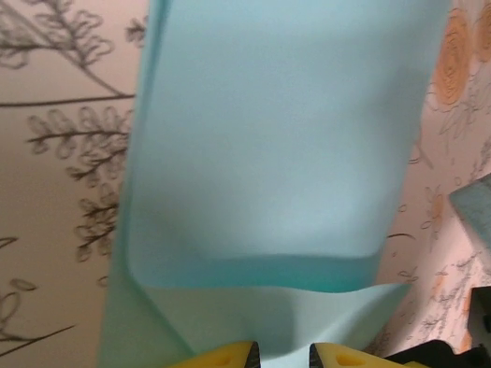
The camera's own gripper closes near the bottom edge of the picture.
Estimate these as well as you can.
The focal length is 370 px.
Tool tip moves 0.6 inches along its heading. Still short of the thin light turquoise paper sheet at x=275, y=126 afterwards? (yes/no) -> Yes
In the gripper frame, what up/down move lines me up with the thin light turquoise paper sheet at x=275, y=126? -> 2.1 inches up
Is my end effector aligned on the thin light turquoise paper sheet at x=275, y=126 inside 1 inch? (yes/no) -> No
